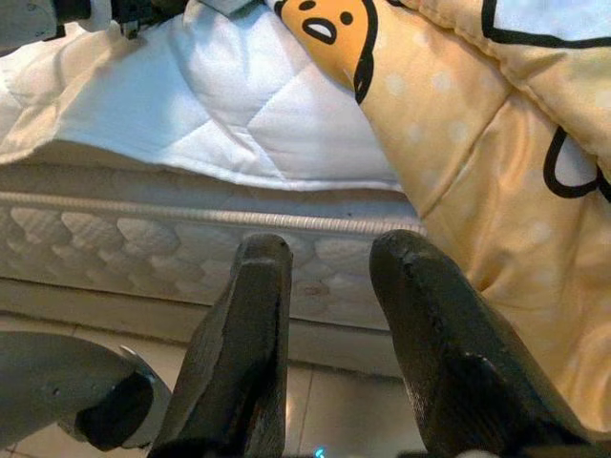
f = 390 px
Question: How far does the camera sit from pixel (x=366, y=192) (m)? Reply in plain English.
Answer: Somewhere near 0.277 meters.

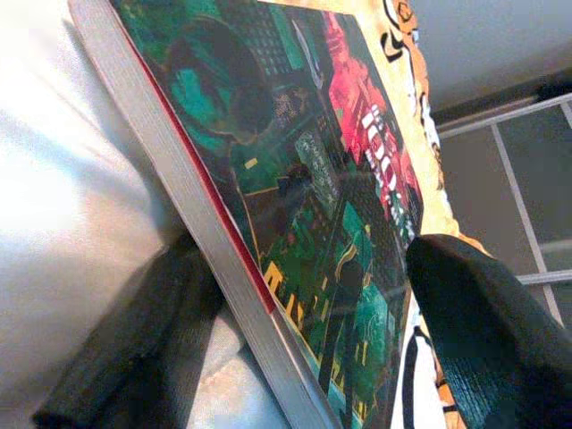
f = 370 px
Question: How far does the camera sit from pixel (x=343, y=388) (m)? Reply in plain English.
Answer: Somewhere near 0.100 meters.

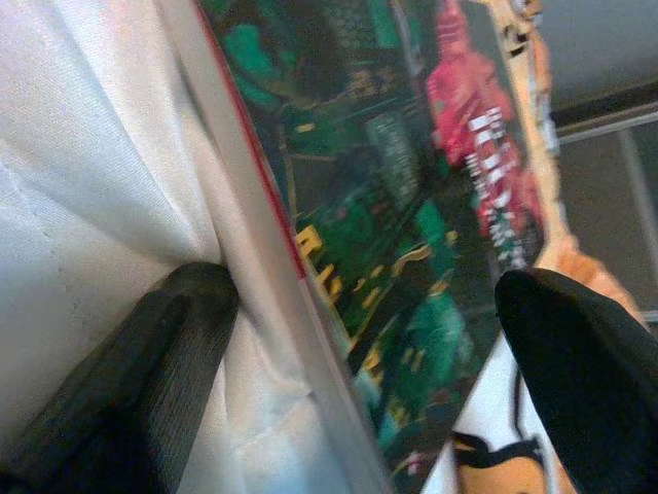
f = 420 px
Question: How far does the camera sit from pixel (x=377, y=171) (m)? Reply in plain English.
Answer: Somewhere near 0.110 meters.

